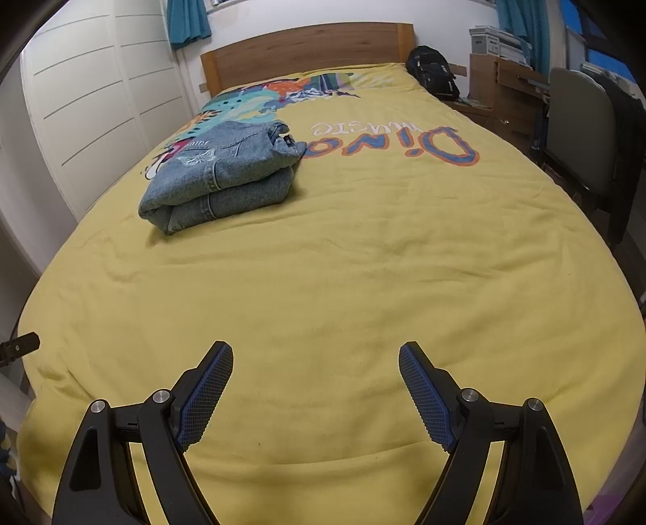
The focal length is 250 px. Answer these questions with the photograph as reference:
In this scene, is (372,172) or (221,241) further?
(372,172)

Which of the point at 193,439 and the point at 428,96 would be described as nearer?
the point at 193,439

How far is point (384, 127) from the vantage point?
0.50 m

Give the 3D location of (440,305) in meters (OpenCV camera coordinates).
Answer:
(0.102, 0.026, 0.190)

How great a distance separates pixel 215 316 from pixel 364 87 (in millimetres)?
1383

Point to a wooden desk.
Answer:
(505, 97)

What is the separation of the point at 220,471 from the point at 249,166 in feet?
1.09

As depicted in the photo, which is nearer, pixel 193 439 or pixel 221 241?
pixel 193 439

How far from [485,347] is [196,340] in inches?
9.74

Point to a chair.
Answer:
(577, 137)

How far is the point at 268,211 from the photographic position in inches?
12.18

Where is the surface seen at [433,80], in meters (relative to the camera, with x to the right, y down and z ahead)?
(0.733, -1.243, 1.099)

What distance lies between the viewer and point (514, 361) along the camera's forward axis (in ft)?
0.47

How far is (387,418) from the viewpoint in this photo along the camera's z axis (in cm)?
14.5

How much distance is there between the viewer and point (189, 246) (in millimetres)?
293

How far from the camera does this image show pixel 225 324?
0.21 meters

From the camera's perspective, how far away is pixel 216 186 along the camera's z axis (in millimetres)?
303

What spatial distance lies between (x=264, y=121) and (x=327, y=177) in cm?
53.2

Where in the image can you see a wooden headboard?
[307,51]

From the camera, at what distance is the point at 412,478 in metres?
0.12

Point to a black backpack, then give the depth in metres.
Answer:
[432,77], 1.093 metres
